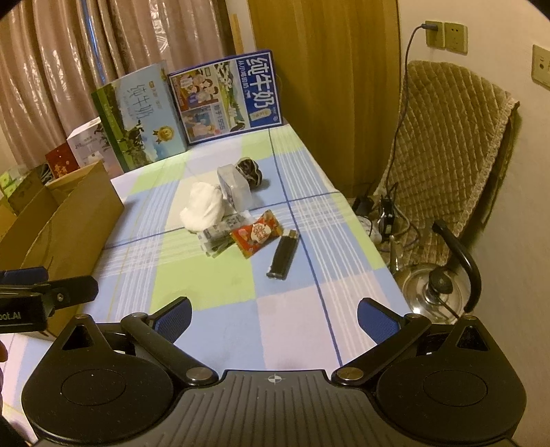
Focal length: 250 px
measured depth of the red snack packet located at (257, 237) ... 35 centimetres.
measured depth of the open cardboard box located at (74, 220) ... 34 centimetres.
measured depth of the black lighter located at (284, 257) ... 33 centimetres.
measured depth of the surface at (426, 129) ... 62 centimetres.
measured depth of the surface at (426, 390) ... 5 centimetres.
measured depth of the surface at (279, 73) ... 66 centimetres.
